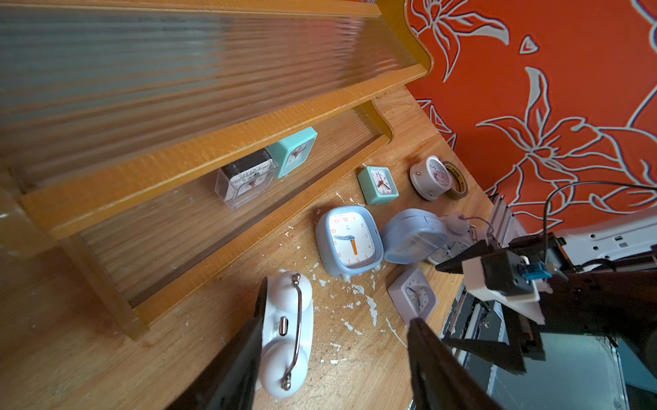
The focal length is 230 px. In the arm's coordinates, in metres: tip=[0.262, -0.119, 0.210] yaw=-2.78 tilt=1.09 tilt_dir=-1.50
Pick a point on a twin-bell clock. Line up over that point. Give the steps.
Twin-bell clock: at (288, 333)
Going straight down, the gripper lands at: (242, 339)
Offset right in the picture ≈ 0.019 m
Offset up in the picture ≈ 0.002 m
Picture right, in the arm's axes = (cos(yaw), sin(yaw)) = (cos(-2.78), sin(-2.78)) = (-0.935, -0.354)
Picture up, in the arm's axes = (-sin(yaw), cos(yaw)) = (0.354, -0.935)
Move = offset right · picture right + offset up · picture up = 0.019 · (-0.935, -0.354) + 0.002 · (0.354, -0.935) = (-0.017, -0.009) m
Goal = tip + move = (0.262, -0.119) + (-0.017, -0.009) = (0.245, -0.128) m
Distance to move = √((-0.017)² + (-0.009)²) = 0.019 m
Lined up before moving (within 0.02 m)? 0.019 < 0.02, so yes
